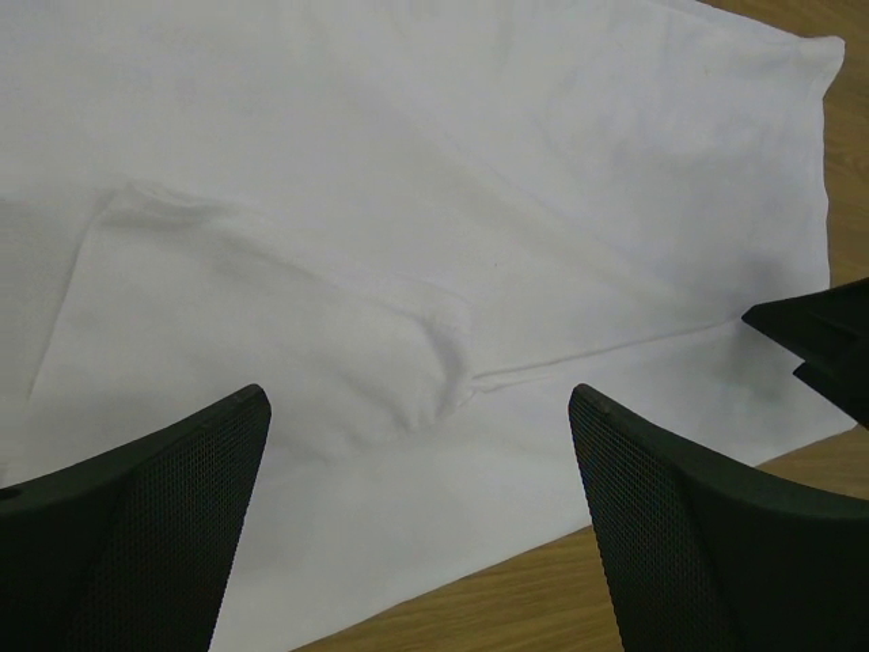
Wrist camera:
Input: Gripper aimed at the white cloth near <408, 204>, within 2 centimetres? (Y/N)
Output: N.
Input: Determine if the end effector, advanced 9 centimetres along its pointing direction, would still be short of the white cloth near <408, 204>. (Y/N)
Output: Y.
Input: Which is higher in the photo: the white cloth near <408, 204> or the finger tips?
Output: The white cloth near <408, 204>.
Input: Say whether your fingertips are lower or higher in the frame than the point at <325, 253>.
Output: Lower.
